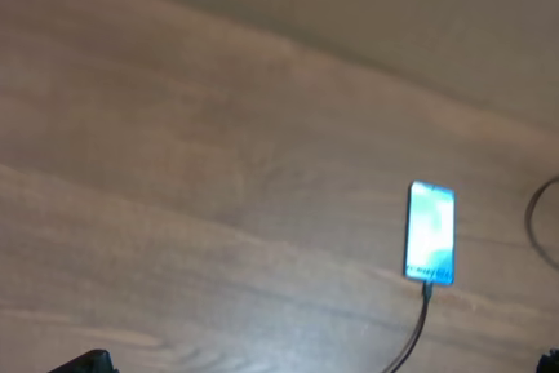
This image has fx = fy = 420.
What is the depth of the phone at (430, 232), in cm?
66.1
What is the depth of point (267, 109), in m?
0.659
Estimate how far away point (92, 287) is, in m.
0.500
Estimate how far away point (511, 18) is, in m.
0.622
